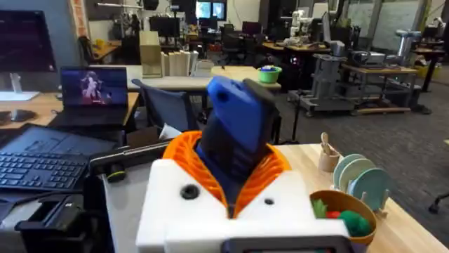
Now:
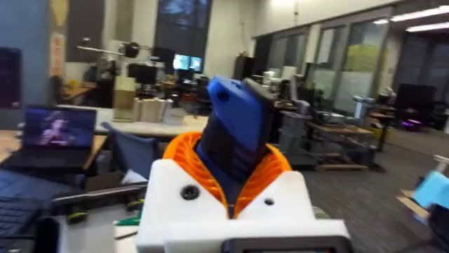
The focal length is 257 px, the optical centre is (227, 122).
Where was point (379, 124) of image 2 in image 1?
[425, 60]
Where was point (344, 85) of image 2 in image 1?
[385, 18]
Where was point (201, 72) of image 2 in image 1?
[224, 18]
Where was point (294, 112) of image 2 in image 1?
[327, 55]
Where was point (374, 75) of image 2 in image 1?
[422, 4]
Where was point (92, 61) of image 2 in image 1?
[114, 17]
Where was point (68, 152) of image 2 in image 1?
[106, 110]
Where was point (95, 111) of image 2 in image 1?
[125, 69]
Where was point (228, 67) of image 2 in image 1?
[253, 10]
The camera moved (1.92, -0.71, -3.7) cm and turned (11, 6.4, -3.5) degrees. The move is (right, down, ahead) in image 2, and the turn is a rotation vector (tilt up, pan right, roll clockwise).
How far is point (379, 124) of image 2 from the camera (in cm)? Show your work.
Same point in image 1: (425, 60)
Lens distortion: small
Without the rotation = (425, 60) rotated by (-11, -6.4, 3.5) degrees = (381, 123)
Disparity in x = 381 - 379 = 2 px, too small to triangulate
Depth by eye ≈ 563.3 cm
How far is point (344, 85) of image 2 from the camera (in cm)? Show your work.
Same point in image 1: (385, 18)
Lens distortion: small
Without the rotation = (385, 18) rotated by (-11, -6.4, 3.5) degrees = (345, 84)
Disparity in x = 345 - 344 = 1 px, too small to triangulate
Depth by eye ≈ 517.4 cm
